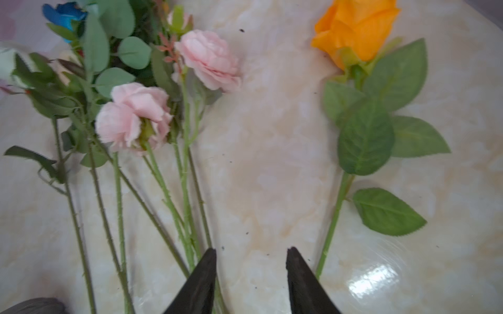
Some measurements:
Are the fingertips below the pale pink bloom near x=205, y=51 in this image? yes
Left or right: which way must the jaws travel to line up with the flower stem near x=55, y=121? left
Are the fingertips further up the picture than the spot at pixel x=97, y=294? yes
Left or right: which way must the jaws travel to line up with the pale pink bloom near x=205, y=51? left
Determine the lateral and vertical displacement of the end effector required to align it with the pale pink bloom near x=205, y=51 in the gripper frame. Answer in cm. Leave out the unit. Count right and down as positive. (-3.9, -9.7)
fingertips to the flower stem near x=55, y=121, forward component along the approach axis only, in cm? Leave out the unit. 19.6
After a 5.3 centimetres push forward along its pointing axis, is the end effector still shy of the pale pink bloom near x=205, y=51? yes
